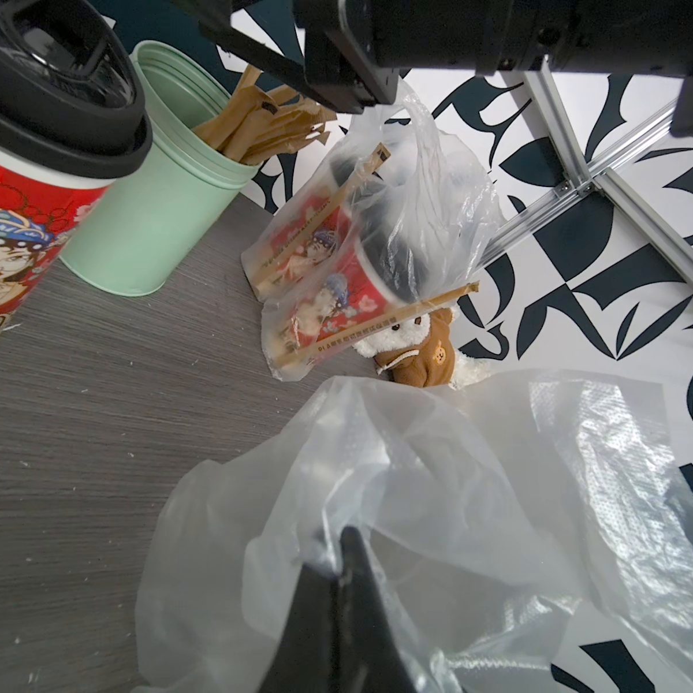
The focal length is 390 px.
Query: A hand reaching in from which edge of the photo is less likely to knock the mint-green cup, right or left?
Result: right
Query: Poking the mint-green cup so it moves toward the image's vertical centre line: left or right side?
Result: left
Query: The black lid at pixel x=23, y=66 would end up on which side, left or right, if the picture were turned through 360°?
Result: left
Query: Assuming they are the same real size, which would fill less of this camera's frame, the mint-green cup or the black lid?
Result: the mint-green cup
